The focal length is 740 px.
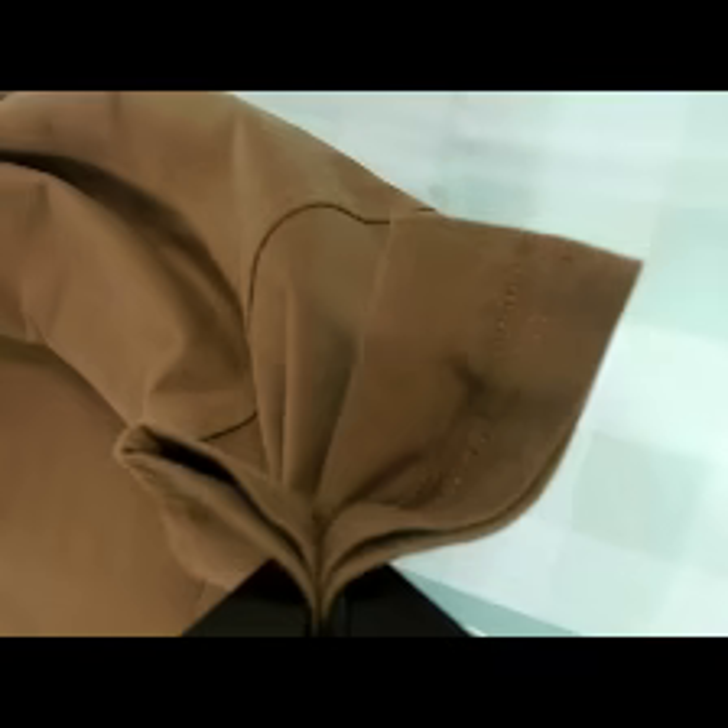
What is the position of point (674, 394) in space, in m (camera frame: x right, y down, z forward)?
(0.120, -0.003, 0.251)

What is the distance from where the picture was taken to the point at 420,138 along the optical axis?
0.275 m

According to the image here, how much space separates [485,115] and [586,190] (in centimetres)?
4.4

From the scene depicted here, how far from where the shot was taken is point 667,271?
0.246 metres

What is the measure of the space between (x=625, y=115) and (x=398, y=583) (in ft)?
0.591

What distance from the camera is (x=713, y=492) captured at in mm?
251

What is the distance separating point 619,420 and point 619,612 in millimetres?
72

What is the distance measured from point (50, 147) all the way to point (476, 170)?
0.150 metres

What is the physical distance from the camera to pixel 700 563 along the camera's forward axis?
0.845ft

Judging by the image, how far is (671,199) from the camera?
0.243 m

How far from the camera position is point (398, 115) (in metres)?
0.277

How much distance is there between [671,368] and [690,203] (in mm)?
54

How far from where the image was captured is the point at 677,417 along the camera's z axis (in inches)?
9.91

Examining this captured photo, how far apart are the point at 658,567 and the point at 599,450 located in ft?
0.151

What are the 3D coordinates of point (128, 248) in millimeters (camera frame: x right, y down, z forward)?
(-64, -53, 254)

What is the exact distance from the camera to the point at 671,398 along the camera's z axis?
0.826 ft

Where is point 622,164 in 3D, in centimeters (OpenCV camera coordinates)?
(10.1, -8.0, 24.8)

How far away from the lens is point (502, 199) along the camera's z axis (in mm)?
266
